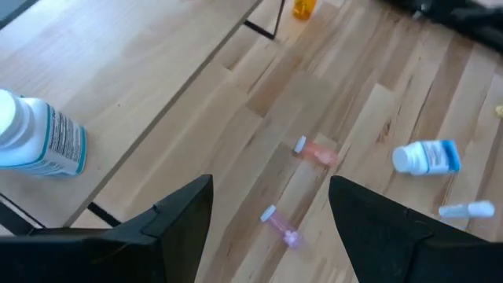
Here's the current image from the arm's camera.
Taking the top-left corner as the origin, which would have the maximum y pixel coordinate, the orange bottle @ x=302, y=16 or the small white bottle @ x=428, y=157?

the small white bottle

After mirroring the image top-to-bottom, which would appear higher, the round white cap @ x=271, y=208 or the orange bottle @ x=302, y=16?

the round white cap

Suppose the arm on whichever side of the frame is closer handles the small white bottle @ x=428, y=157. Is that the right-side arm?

yes

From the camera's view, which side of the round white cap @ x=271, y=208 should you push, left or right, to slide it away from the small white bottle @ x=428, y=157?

right

